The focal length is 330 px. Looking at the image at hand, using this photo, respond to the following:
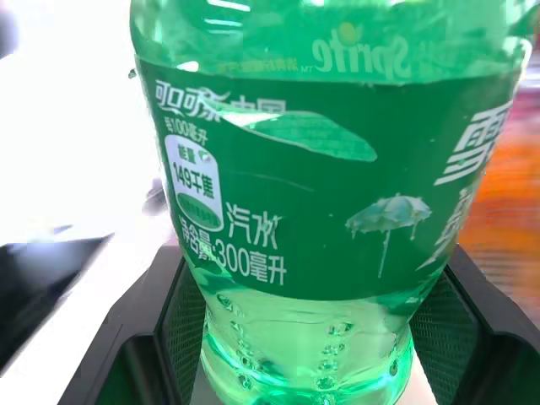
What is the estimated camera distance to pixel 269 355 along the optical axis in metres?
0.07

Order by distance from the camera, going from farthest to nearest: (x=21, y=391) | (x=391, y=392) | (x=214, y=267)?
1. (x=21, y=391)
2. (x=391, y=392)
3. (x=214, y=267)

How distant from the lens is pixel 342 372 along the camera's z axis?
7.1 centimetres

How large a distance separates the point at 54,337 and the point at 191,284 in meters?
0.28

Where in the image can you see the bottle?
(329, 212)

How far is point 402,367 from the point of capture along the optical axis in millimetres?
78

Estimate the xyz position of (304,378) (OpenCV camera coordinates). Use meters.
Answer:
(0.008, 0.038, 0.071)

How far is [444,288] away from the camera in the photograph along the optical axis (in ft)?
0.23

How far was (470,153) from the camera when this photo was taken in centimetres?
5.4

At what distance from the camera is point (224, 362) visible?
0.256 feet

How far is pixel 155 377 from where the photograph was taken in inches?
2.46

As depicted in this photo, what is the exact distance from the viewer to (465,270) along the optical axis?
6.9 cm

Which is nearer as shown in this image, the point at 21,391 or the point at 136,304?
the point at 136,304

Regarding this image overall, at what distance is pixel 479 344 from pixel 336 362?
27 mm

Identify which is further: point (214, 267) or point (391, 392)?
point (391, 392)

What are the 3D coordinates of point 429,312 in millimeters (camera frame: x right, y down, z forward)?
(36, 24, 74)

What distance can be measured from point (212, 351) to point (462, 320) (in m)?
0.06
